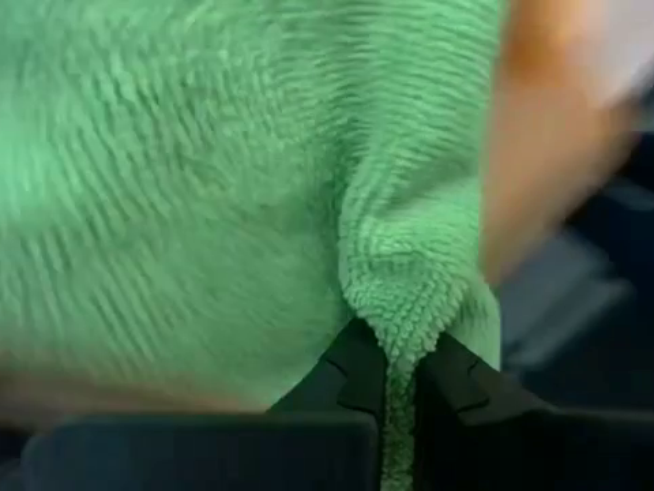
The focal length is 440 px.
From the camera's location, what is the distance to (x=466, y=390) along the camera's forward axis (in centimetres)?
6.3

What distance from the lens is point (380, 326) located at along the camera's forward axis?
8.7cm

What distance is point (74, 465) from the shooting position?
0.117ft

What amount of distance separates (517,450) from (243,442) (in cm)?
2.8

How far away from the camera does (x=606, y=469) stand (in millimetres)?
34

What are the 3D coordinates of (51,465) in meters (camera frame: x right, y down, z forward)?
(-0.022, 0.017, 0.036)

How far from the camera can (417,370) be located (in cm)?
7.6

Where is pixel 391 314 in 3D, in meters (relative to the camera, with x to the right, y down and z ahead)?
(0.013, 0.014, 0.086)

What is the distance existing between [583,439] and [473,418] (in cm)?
2.4

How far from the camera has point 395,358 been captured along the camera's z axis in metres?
0.083

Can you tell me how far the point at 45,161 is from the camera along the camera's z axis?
4.48 inches

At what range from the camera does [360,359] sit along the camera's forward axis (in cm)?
7.4

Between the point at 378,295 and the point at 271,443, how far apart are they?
0.057 meters

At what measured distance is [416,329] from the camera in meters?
0.085

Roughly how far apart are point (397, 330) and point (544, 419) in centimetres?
4.7

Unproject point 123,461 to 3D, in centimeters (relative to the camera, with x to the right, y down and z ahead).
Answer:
(-1.6, 1.7, 3.5)
